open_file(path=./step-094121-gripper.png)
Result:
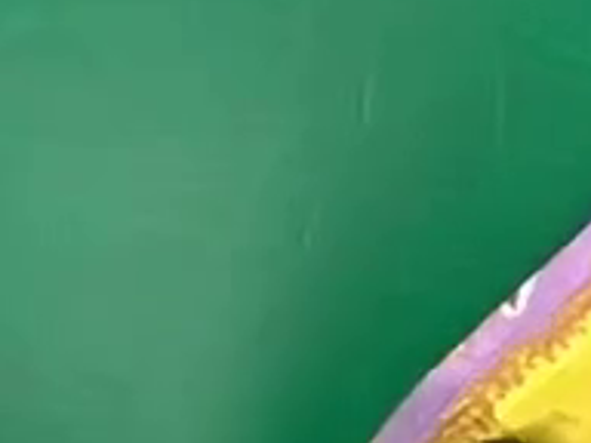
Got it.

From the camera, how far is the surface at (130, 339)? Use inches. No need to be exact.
4in
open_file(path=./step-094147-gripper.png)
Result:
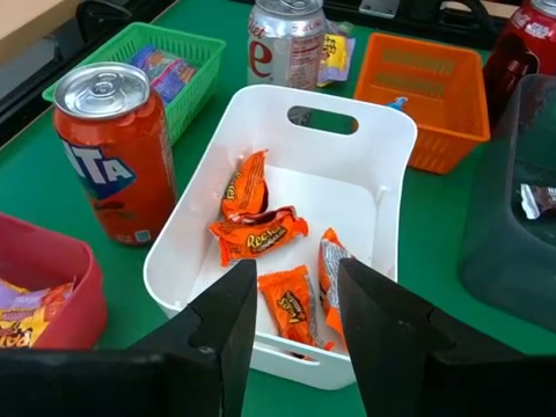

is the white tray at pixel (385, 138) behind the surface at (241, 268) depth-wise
Yes
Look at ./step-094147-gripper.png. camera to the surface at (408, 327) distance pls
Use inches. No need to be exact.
3in
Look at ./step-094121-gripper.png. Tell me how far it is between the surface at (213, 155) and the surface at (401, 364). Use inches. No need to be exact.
1in
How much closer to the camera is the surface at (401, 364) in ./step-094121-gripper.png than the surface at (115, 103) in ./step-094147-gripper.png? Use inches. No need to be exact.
4in
